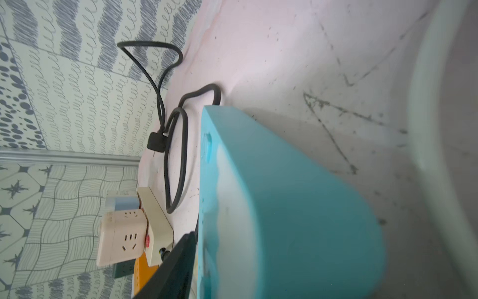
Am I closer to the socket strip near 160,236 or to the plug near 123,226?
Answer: The socket strip
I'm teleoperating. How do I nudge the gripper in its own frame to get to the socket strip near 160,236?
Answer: 0.115 m to the left / 0.134 m down / 0.103 m forward
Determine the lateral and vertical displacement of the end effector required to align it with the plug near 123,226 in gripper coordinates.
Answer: 0.171 m to the left / 0.125 m down
